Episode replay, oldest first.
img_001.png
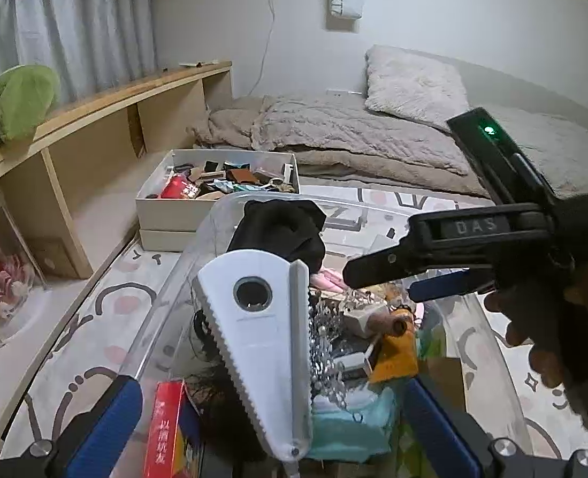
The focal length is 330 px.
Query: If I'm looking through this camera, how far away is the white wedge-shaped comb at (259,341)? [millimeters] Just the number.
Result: 229
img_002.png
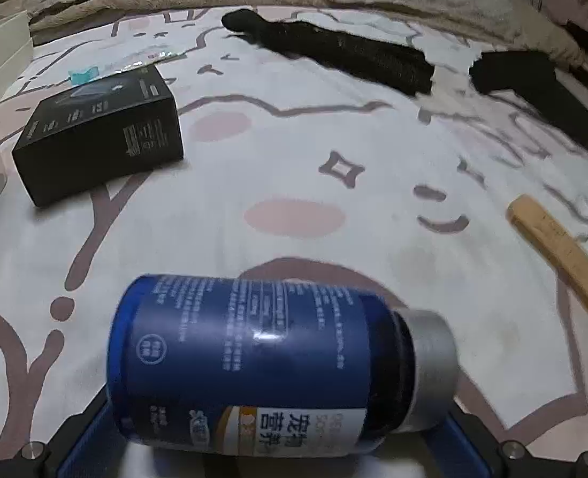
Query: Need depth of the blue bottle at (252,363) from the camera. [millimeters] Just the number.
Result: 69
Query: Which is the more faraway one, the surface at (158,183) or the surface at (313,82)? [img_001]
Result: surface at (313,82)
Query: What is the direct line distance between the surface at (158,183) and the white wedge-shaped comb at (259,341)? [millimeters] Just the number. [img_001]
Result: 546
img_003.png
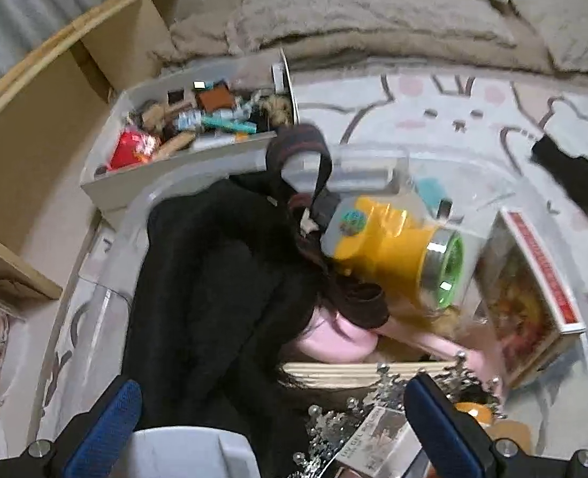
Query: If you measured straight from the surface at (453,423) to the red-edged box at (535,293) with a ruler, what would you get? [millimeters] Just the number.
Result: 101
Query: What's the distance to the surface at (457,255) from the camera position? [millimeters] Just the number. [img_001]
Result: 149
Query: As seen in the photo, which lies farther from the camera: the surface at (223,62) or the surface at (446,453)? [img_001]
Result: surface at (223,62)
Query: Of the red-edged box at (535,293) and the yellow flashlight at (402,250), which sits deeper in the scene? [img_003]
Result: yellow flashlight
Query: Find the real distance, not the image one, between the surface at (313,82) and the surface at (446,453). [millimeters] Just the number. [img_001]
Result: 1384
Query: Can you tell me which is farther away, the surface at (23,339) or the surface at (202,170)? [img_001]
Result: surface at (202,170)
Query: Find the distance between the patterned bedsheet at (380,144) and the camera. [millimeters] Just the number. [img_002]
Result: 224
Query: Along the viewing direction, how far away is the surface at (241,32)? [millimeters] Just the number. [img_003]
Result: 636
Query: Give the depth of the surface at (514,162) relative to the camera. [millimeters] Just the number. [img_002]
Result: 247
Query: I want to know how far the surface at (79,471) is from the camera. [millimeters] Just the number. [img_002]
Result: 54
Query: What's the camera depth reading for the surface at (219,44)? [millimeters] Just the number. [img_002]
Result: 386
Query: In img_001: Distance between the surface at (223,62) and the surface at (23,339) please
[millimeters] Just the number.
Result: 1184
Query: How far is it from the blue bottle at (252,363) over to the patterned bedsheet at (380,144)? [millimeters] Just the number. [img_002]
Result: 196
